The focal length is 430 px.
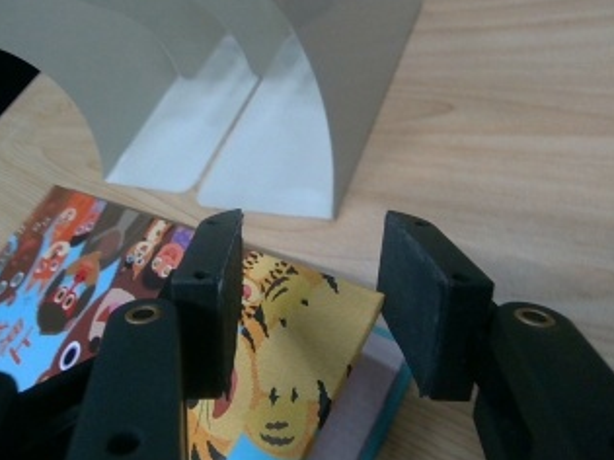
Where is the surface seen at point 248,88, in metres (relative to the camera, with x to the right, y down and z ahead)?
(-0.036, -0.086, 0.256)

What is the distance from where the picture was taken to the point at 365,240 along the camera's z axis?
0.163 meters

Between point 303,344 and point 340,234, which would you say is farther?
point 340,234

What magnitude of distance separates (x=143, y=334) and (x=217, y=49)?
0.889ft

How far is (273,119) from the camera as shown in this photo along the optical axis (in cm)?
22.9

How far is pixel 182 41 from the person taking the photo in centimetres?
25.5

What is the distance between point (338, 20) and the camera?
0.157 m

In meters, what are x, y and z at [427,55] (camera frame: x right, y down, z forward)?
(0.057, -0.083, 0.206)

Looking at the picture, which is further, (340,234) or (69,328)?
(69,328)

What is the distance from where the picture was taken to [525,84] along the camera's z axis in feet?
0.566

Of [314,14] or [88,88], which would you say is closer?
[314,14]

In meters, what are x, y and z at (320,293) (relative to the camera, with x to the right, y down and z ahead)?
(0.004, 0.020, 0.137)

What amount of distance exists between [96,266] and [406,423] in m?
0.179

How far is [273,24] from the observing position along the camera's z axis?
21.7 centimetres

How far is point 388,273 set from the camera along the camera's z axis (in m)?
0.109

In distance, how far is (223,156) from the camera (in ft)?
0.755

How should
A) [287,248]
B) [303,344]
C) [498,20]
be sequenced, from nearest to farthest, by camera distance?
1. [303,344]
2. [287,248]
3. [498,20]

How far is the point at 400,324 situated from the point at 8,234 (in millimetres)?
314

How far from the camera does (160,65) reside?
0.940 feet

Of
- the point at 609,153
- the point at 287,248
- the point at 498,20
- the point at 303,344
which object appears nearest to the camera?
the point at 303,344

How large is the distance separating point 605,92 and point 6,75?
24.39 inches

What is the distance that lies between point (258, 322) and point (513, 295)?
3.12 inches

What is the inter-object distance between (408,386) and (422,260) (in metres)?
0.060
